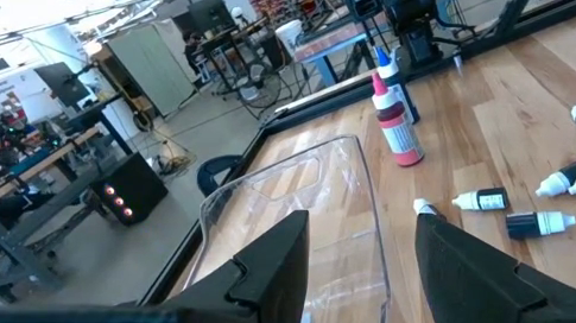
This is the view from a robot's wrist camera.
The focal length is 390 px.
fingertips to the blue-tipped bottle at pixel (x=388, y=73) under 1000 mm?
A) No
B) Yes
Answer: B
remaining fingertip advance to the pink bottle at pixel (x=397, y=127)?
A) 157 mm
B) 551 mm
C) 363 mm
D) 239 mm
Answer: C
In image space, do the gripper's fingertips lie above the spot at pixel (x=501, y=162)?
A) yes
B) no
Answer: B
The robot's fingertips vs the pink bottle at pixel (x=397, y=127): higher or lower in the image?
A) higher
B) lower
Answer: B
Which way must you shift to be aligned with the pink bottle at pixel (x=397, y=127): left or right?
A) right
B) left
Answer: A
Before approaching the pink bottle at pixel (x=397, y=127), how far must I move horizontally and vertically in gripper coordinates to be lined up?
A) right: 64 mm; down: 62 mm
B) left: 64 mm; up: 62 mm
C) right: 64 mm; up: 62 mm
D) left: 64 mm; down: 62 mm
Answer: A
